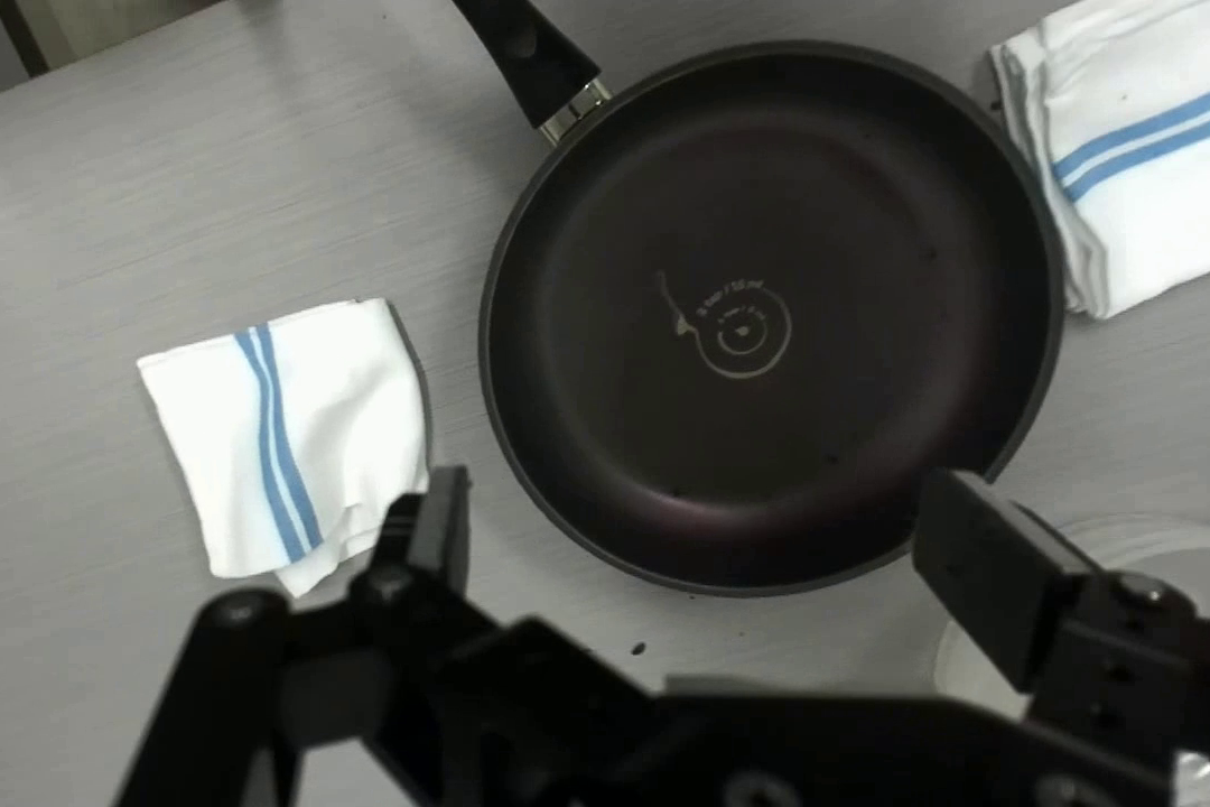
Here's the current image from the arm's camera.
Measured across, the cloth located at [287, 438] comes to 0.16 m.
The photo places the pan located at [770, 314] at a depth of 0.47 m.
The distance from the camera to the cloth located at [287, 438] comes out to 0.48 m.
